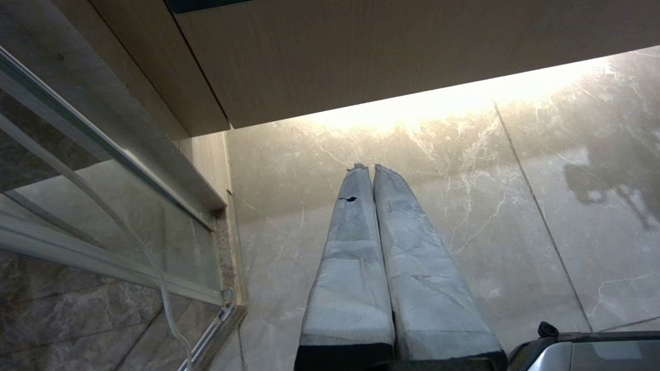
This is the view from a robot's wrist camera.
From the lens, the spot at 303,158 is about 0.771 meters away.
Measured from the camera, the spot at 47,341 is 0.608 meters away.
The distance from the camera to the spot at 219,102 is 0.499 meters.
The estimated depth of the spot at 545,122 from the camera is 0.778 meters.
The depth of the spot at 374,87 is 0.536 meters.
